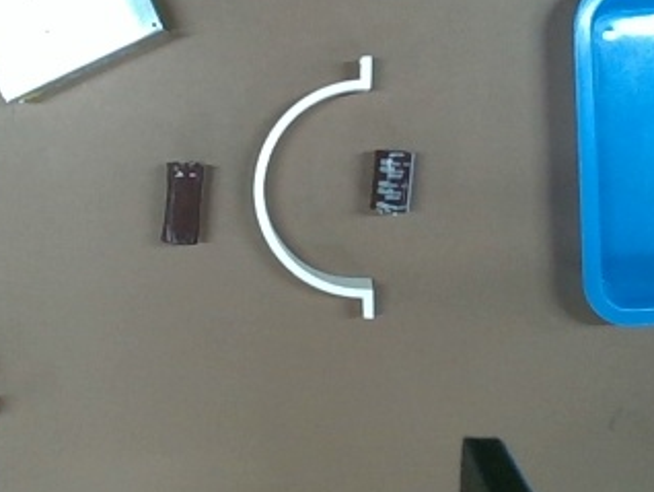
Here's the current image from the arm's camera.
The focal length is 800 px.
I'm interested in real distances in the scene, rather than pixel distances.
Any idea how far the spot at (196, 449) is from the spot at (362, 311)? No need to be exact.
About 18 centimetres, straight-line.
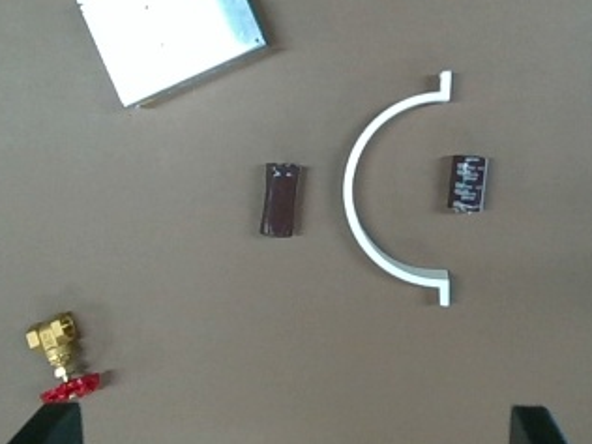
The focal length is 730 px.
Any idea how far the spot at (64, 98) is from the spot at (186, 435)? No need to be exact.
About 32 centimetres, straight-line.
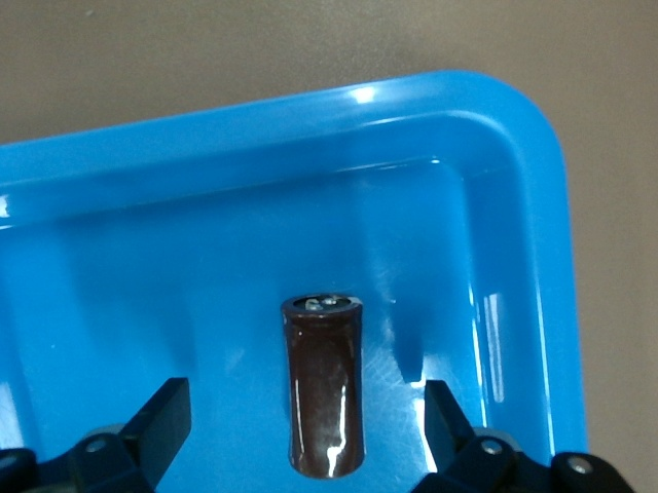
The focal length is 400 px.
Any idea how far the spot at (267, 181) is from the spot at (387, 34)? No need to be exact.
About 7 centimetres, straight-line.
